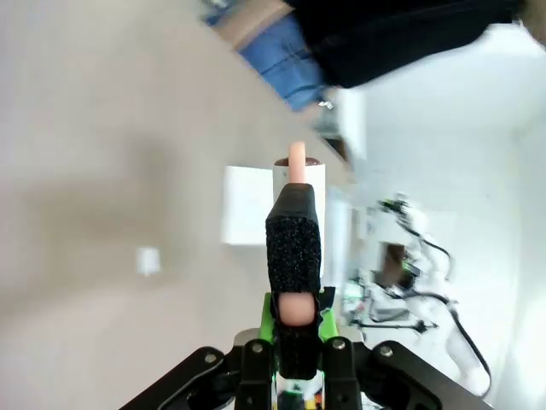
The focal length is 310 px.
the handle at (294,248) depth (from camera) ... 0.104 meters
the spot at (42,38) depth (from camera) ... 0.151 meters
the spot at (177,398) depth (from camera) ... 0.077 meters
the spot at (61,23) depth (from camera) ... 0.162 meters
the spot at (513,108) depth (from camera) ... 2.694 meters
